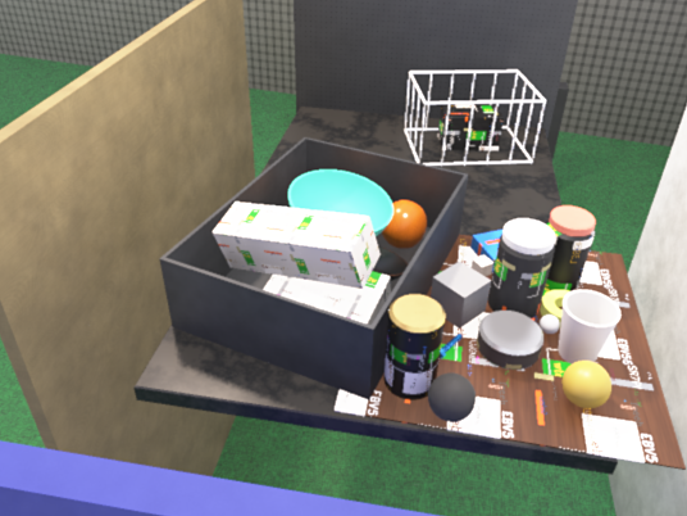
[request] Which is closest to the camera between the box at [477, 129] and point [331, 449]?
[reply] The box at [477, 129].
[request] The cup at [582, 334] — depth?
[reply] Around 78.3 cm.
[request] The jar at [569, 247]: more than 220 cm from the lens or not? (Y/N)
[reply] N.
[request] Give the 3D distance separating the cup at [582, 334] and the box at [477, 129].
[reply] Around 63.3 cm.
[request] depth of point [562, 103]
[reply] Around 250.7 cm.
